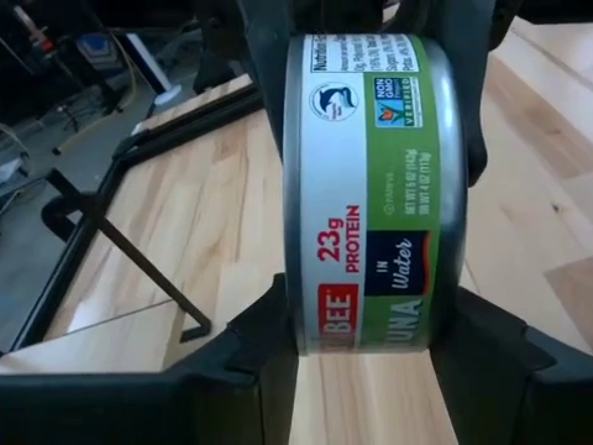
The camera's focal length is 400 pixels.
| front-most of point (578, 242), the green label at (370, 184) | The green label at (370, 184). |
| camera proximity point (179, 315) vs point (25, 271) | Point (179, 315). |
| range to point (505, 55) | 45.9 cm. |
| distance between the green label at (370, 184) and point (565, 260) | 25.0 cm. |
| lens-to-point (27, 251) distance | 285.5 cm. |
| point (267, 26) depth estimate | 9.3 cm. |
| depth reading for point (565, 260) | 25.6 cm. |
